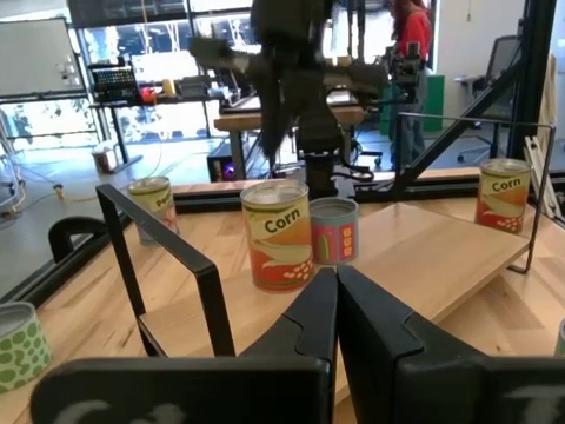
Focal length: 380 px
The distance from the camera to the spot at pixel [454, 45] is 366.7 cm.
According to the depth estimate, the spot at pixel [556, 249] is 49.1 cm from the camera.
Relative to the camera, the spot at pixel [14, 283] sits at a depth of 221.5 cm.
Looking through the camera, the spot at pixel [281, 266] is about 37.9 cm away.
